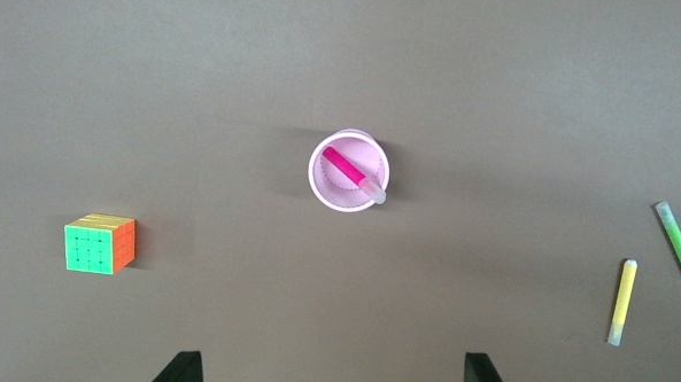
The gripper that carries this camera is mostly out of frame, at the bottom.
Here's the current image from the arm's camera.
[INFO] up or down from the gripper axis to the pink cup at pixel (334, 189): up
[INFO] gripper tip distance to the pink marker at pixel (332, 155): 0.409 metres
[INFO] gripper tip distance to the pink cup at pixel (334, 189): 0.418 metres
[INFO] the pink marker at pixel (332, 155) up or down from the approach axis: up
